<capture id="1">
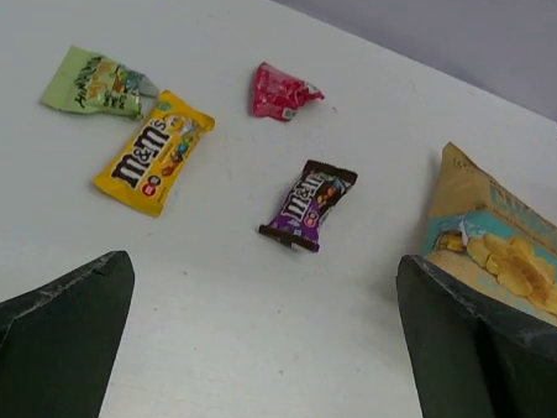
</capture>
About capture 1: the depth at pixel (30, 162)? 42.3 cm.
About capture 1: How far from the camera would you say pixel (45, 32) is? 49.5 cm.
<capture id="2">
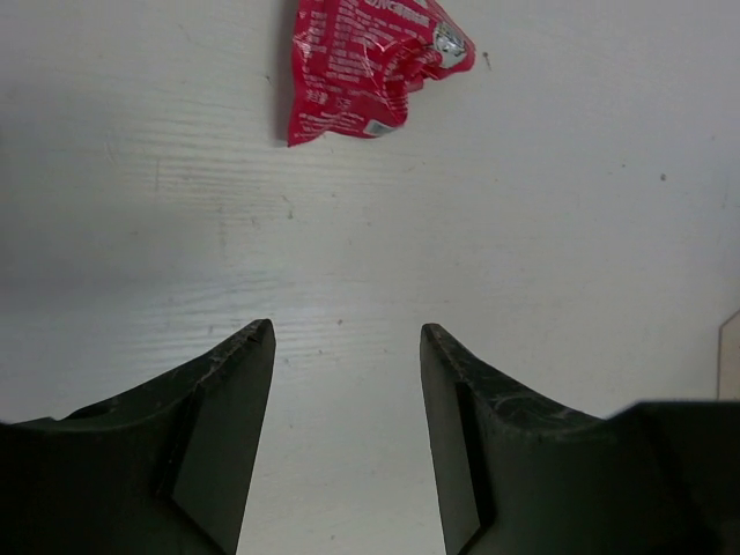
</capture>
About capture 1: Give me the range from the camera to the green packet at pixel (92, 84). 47.1 cm.
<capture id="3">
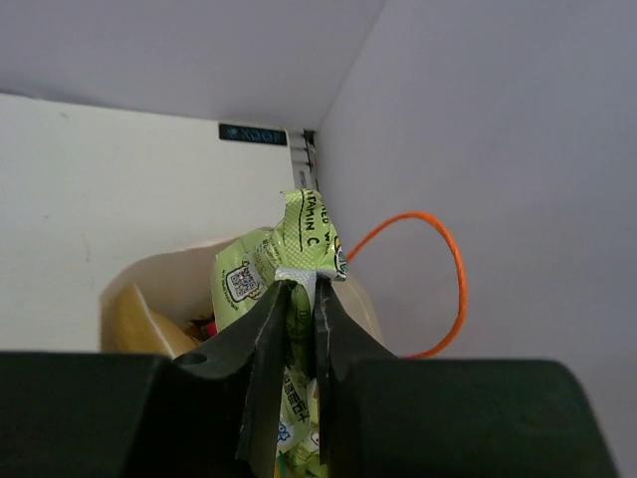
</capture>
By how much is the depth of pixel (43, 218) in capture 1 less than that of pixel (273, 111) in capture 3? 21.3 cm.
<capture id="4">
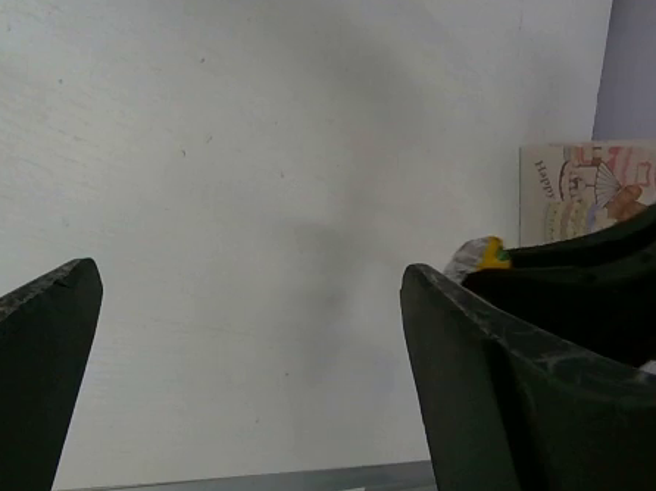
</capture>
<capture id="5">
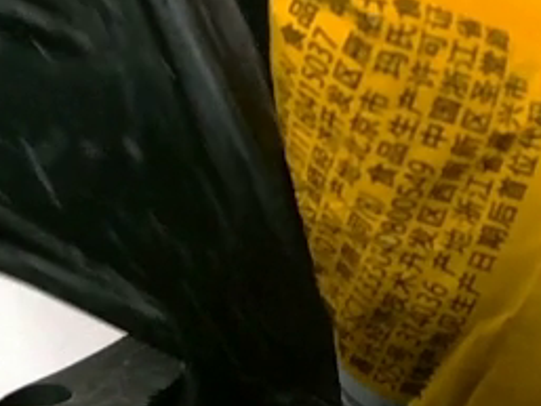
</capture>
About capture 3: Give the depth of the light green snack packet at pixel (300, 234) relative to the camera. 14.2 cm.
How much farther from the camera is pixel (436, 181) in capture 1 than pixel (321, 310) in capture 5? 56.1 cm.
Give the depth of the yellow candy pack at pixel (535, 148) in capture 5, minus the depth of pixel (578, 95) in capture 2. -22.4 cm.
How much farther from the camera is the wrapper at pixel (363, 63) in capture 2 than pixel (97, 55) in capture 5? 10.9 cm.
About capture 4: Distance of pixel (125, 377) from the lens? 31.1 cm.
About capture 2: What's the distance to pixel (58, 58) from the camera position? 15.8 cm.
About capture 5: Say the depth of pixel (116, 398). 7.9 cm.
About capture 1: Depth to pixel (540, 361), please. 6.9 cm.
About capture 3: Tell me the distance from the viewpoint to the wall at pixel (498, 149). 31.5 cm.
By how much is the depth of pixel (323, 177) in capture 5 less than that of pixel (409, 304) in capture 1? 6.4 cm.
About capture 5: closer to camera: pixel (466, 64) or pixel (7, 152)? Pixel (466, 64).
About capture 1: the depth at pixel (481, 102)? 79.8 cm.
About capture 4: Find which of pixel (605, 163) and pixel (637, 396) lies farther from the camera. Pixel (605, 163).
